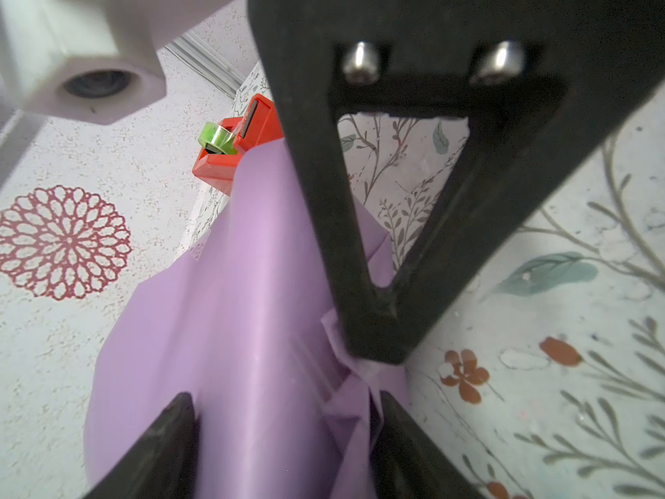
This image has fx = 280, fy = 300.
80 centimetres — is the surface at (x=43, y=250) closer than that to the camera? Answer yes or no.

Yes

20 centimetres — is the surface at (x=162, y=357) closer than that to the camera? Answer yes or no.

Yes

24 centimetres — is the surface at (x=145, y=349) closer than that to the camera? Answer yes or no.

Yes

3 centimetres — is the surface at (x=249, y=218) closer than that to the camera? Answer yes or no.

No

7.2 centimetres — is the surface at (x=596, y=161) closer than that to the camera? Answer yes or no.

No

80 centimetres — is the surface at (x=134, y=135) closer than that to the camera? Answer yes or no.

Yes

